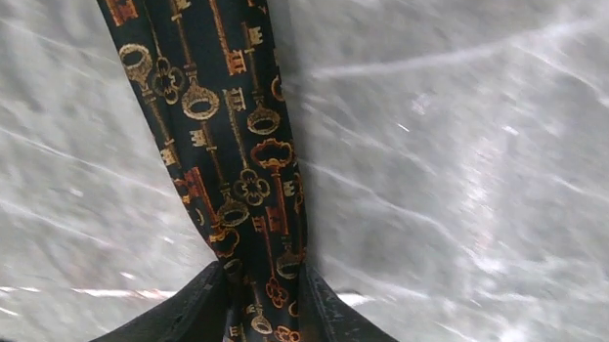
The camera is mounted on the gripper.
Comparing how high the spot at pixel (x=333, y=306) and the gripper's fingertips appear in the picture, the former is lower.
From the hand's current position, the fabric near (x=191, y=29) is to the left.
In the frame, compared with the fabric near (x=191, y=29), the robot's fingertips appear lower.
